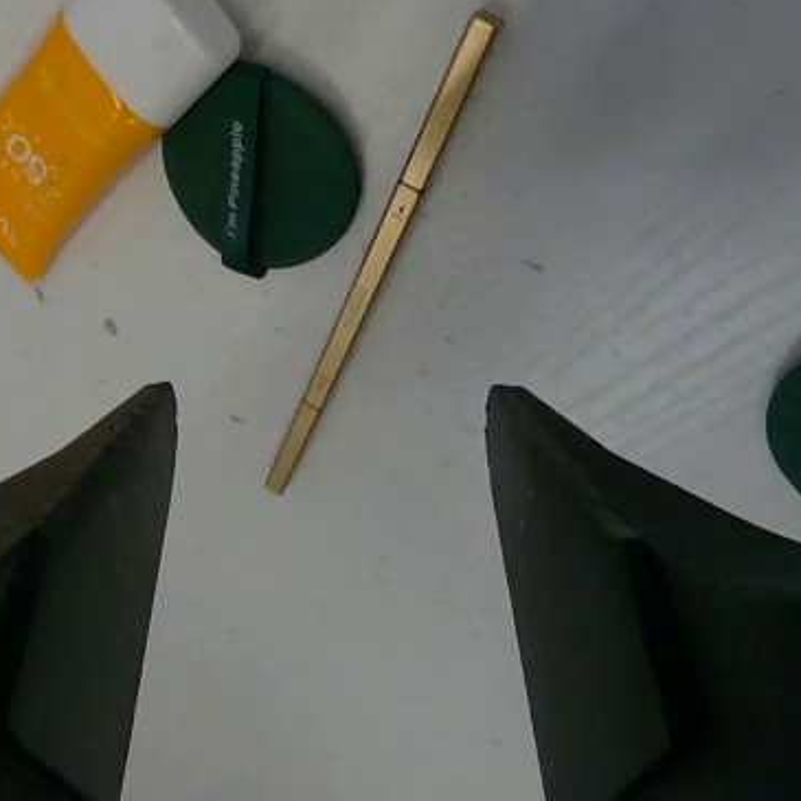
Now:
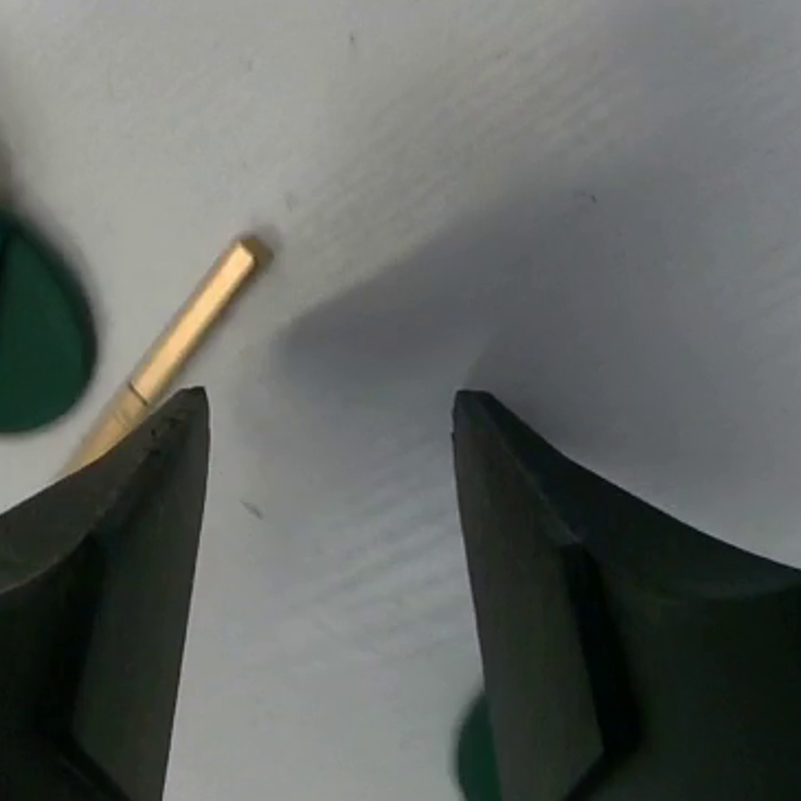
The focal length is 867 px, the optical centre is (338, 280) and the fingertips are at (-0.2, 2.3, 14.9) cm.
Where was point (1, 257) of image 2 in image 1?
[262, 99]
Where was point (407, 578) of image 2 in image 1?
[690, 288]
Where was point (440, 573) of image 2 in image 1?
[721, 276]
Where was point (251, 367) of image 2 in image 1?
[504, 135]
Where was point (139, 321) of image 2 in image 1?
[395, 124]
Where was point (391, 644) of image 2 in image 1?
[687, 351]
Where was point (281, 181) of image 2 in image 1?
out of view
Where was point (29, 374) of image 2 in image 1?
[307, 200]
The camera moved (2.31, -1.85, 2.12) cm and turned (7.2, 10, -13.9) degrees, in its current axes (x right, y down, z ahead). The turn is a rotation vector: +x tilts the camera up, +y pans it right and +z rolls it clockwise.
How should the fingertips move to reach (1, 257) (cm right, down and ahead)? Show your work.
In image 1: (262, 99)
Lens distortion: small
With the camera's turn undone = (262, 99) rotated by (-7.2, -10, 13.9) degrees = (143, 175)
Disparity in x = 143 - 1 = 142 px
Pixels from centre = 143 - 338 = -195 px
Depth = (focal length * move right - pixels from centre * move ahead) / disparity = (867 * 2.31 - (-195) * 2.12) / 142 = (2002.77 - (-413.4)) / 142 = 2416.17 / 142 = 17.0 cm
Right of the camera = (x - centre x) * depth / focal length = (1 - 338) * 17.0 / 867 = -6.6 cm
Down from the camera = (y - centre y) * depth / focal length = (257 - 280) * 17.0 / 867 = -0.5 cm
Offset = (right, down, depth) - fingertips = (-6.6, -0.5, 17.0) - (-0.2, 2.3, 14.9) = (-6.4, -2.8, 2.1) cm
Is that point where the fingertips would close? no
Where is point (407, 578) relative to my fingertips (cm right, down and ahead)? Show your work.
In image 1: (690, 288)
Lens distortion: small
With the camera's turn undone = (690, 288) rotated by (-7.2, -10, 13.9) degrees = (504, 457)
Disparity in y = 457 - 578 = -121 px
Pixels from centre = 457 - 280 = 177 px
Depth = (focal length * move down - pixels from centre * move ahead) / disparity = (867 * (-1.85) - 177 * 2.12) / (-121) = (-1603.95 - 375.24) / (-121) = -1979.19 / (-121) = 16.4 cm
Right of the camera = (x - centre x) * depth / focal length = (407 - 338) * 16.4 / 867 = 1.3 cm
Down from the camera = (y - centre y) * depth / focal length = (578 - 280) * 16.4 / 867 = 5.6 cm
Offset = (right, down, depth) - fingertips = (1.3, 5.6, 16.4) - (-0.2, 2.3, 14.9) = (1.5, 3.3, 1.5) cm
Is that point where the fingertips would close? no
